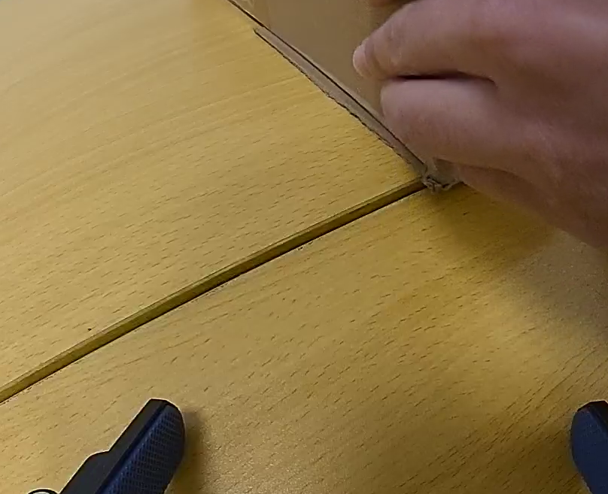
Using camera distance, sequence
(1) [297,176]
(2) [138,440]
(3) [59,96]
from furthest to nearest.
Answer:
(3) [59,96] → (1) [297,176] → (2) [138,440]

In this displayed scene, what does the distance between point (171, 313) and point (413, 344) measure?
0.075 metres

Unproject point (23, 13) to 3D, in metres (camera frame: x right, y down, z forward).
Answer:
(-0.353, -0.281, 0.435)

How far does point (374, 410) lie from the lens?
114mm

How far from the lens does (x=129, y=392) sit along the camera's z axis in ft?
0.411

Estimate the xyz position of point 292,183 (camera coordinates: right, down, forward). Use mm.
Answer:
(-5, -23, 168)

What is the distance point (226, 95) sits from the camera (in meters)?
0.213

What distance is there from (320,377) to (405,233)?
0.056 m

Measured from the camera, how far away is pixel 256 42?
0.248 meters

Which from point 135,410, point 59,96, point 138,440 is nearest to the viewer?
point 138,440

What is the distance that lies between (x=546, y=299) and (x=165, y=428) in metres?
0.114

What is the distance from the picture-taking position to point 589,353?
0.112 meters

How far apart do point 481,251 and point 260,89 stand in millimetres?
132

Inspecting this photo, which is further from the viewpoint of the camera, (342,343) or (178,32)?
(178,32)

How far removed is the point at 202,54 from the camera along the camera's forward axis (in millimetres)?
247

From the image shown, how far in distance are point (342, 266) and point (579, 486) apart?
95 mm

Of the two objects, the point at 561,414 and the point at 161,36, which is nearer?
the point at 561,414

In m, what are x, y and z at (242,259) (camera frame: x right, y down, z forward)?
(-0.020, 0.004, 0.150)

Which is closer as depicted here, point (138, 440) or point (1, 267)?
point (138, 440)

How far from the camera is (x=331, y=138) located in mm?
182

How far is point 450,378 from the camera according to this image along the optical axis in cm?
11.6

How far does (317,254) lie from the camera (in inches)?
5.81

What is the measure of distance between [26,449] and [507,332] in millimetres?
152
